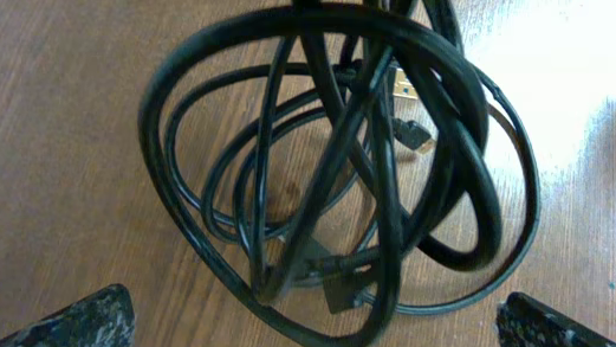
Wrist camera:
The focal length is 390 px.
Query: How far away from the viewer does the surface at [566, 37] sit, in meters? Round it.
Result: 0.27
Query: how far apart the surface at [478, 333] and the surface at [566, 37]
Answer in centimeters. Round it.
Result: 22
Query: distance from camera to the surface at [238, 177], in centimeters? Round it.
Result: 23
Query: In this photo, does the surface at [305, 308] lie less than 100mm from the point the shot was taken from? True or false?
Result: false
